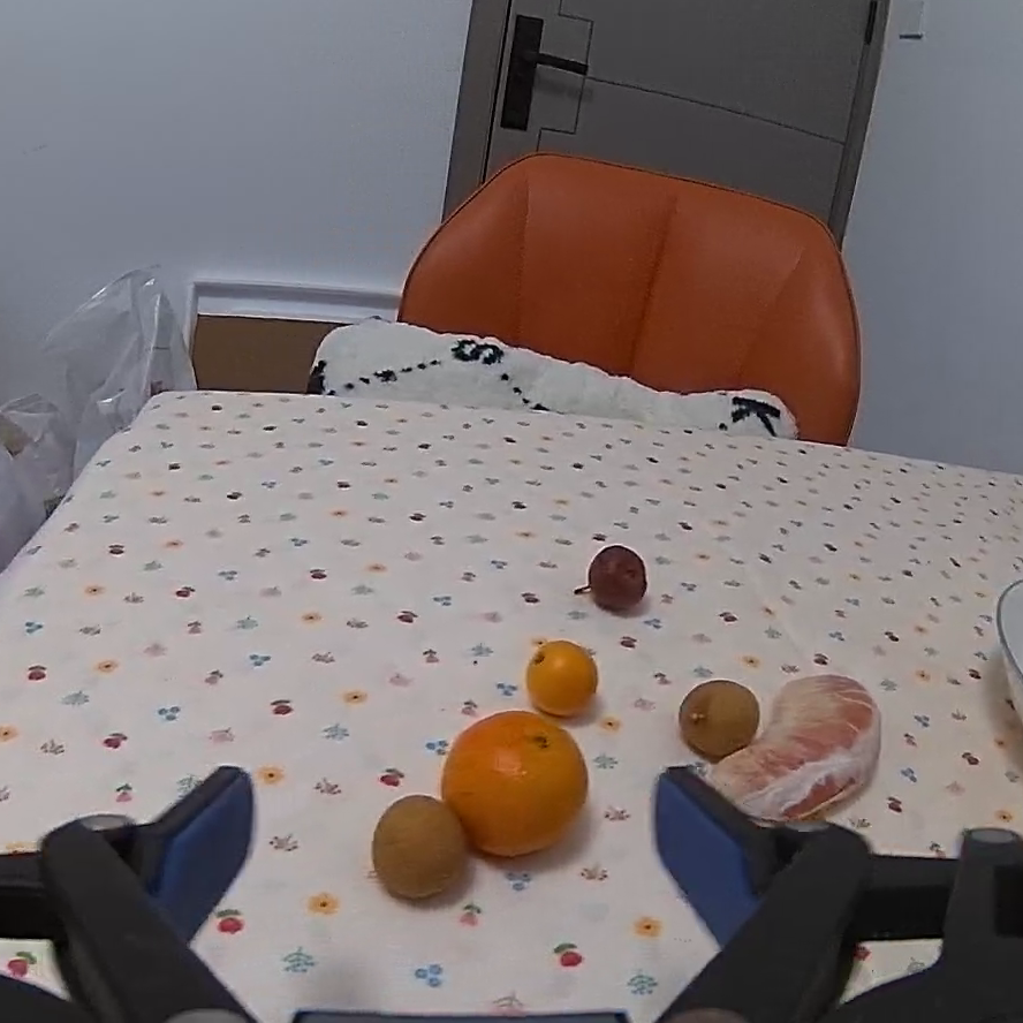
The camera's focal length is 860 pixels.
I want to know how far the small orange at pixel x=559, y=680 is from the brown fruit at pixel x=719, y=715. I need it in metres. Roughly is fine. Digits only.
0.05
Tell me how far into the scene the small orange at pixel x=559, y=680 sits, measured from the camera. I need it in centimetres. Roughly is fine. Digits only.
28
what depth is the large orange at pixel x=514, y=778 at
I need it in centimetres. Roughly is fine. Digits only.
22
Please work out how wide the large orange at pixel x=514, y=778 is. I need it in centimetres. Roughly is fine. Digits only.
4
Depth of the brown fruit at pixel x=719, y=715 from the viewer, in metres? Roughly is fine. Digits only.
0.27
